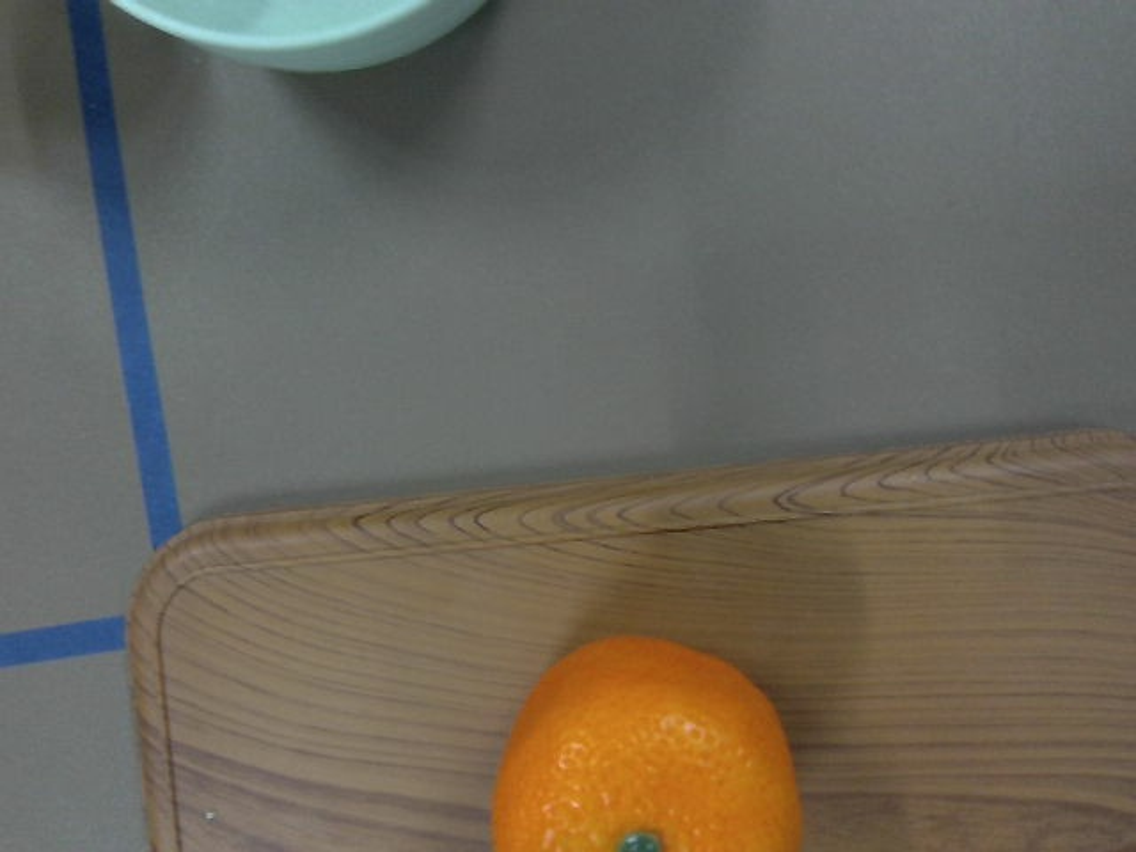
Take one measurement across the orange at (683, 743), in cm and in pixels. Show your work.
True size ≈ 6.3 cm
Edges: (508, 743), (787, 743)
Size in the image = 787 - 508 = 279 px
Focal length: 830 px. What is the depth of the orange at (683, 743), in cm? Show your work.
Depth = focal length · true size / size in the image = 830 · 6.3 / 279 = 18.7 cm
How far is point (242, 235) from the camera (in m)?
0.241
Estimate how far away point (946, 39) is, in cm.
23.0
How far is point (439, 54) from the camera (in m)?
0.238
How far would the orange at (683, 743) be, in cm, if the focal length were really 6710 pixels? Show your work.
Depth = focal length · true size / size in the image = 6710 · 6.3 / 279 = 151.5 cm
